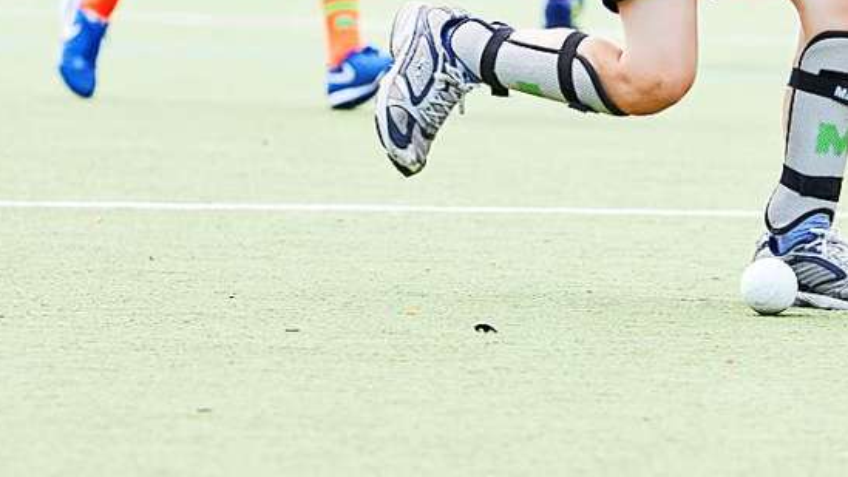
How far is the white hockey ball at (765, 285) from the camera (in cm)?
871.1
